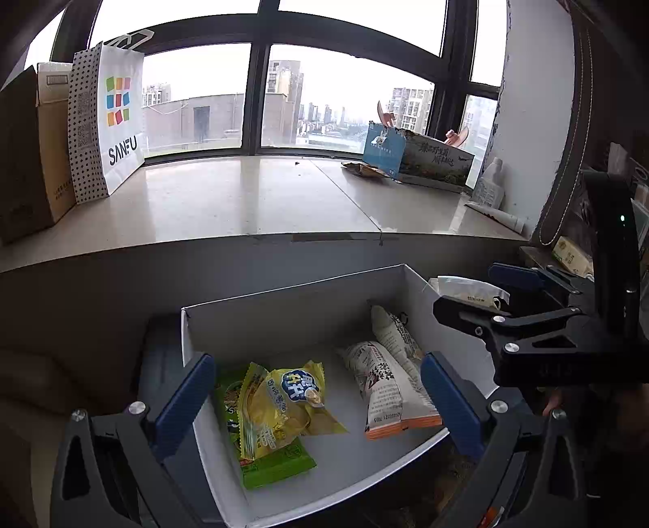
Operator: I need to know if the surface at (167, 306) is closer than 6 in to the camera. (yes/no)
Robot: No
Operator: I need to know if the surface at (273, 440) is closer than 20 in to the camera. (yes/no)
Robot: Yes
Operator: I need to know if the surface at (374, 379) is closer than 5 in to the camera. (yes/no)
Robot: No
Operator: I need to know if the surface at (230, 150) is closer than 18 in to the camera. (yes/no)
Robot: No
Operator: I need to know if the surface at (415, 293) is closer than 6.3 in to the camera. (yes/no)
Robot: No
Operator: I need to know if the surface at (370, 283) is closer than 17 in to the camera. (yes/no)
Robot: Yes
